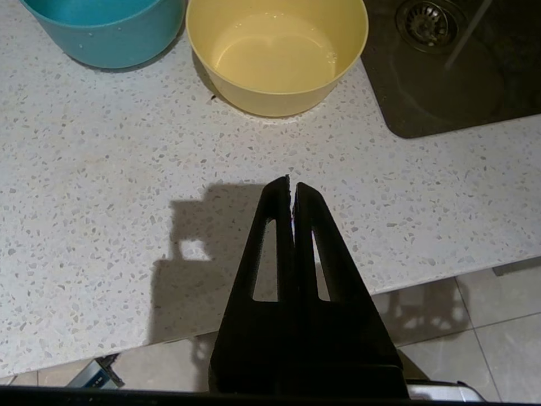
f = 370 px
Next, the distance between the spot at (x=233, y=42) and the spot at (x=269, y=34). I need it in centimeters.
3.0 cm
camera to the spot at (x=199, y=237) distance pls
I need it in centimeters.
24.6 cm
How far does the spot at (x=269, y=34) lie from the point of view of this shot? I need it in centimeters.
29.3 cm
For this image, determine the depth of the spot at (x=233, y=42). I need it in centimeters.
28.7 cm
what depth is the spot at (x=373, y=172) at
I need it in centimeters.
26.4 cm
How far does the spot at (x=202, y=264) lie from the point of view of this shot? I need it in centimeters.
24.1 cm
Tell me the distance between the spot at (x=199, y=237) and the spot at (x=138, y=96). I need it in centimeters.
11.9 cm
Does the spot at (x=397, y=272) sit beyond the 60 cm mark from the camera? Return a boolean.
False
